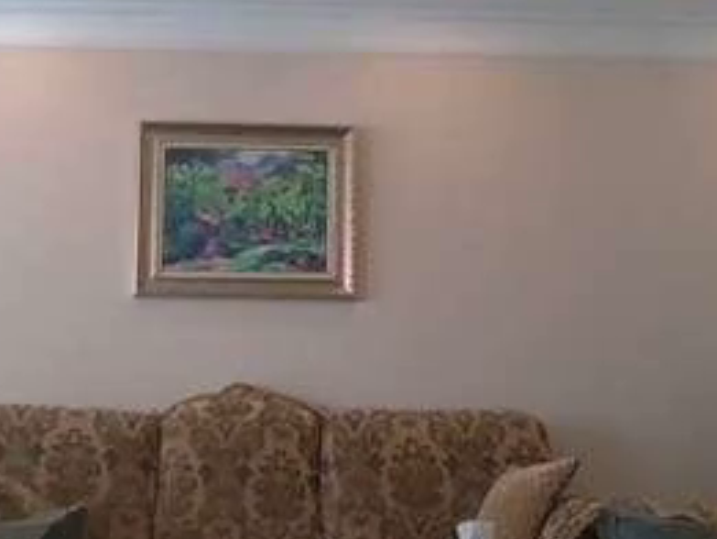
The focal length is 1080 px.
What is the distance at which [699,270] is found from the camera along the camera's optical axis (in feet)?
13.244

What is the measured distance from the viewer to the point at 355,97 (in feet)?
13.157

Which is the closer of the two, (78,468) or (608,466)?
(78,468)

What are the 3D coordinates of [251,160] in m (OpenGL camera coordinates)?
(-0.396, 0.394, -3.907)

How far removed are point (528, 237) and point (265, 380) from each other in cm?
109.8

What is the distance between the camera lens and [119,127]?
152.85 inches

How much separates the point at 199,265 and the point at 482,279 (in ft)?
3.359

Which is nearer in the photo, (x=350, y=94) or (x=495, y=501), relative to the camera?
(x=495, y=501)

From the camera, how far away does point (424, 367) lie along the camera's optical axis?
3856 millimetres

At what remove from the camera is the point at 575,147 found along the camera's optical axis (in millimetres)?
4073

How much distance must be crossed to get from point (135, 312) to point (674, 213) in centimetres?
201.5

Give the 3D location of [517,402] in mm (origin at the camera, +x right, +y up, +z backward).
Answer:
(561, -477, -3869)

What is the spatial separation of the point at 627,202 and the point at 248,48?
152.1 centimetres

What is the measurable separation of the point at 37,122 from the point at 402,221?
4.520 ft

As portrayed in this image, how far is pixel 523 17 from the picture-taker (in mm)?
4113

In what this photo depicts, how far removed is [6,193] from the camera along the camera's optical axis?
3792 mm

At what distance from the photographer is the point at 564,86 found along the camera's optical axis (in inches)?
161.83

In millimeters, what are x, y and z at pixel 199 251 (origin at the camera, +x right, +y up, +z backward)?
(-577, 62, -3835)

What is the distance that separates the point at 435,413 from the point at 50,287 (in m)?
1.416

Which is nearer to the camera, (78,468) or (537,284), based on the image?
(78,468)

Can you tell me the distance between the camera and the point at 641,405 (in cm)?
391.7
